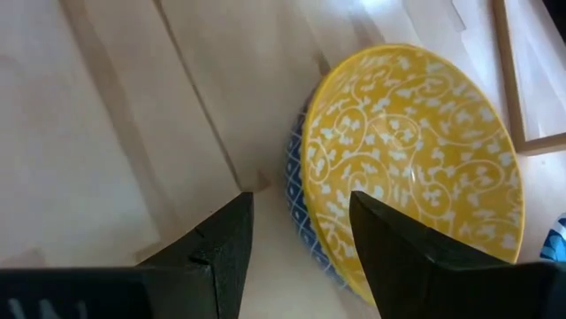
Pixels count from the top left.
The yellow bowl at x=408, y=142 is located eleven centimetres from the end effector's fingertips.
